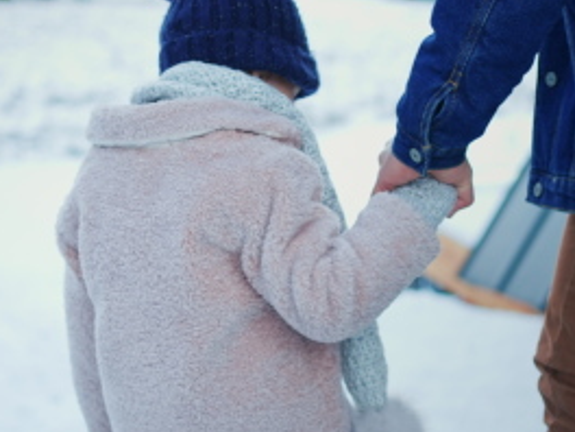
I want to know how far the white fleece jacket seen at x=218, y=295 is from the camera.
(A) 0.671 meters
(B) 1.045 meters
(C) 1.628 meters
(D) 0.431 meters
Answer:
(C)
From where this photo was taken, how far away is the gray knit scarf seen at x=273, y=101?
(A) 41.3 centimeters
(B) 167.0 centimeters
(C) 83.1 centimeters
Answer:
(B)
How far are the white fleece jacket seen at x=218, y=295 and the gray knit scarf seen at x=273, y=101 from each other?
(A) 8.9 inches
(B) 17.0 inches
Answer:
(A)
